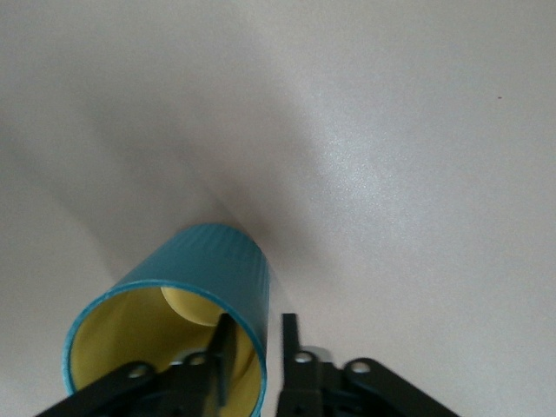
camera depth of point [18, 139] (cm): 20.5
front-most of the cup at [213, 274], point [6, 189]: cup at [213, 274]
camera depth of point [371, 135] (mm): 201
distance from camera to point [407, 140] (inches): 7.9
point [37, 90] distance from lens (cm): 19.9
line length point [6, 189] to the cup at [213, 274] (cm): 16.7
